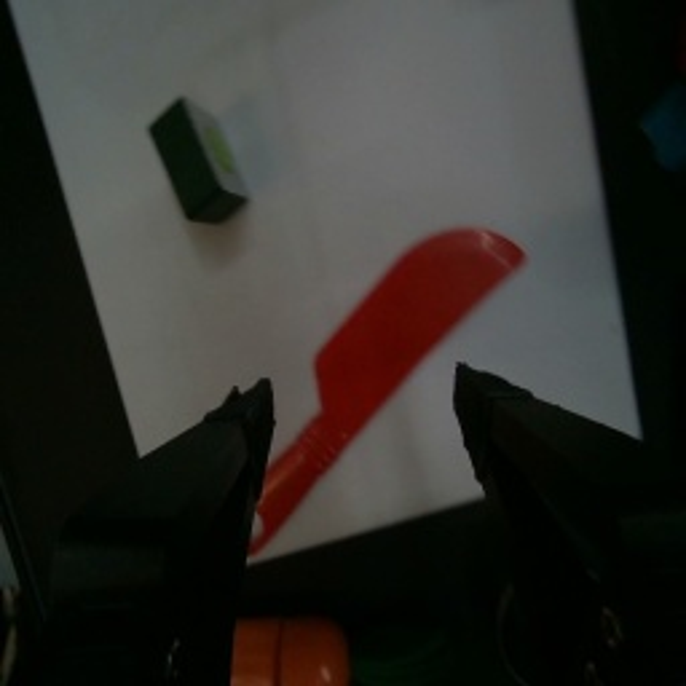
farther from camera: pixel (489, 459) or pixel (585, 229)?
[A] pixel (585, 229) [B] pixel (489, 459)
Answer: A
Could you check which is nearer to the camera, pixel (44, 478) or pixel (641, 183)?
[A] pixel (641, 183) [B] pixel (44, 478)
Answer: A
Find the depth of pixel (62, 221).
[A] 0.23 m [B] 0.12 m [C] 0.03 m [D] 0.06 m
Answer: A
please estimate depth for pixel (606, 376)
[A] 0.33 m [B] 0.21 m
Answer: B
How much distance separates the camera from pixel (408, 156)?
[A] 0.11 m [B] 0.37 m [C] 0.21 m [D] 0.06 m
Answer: C
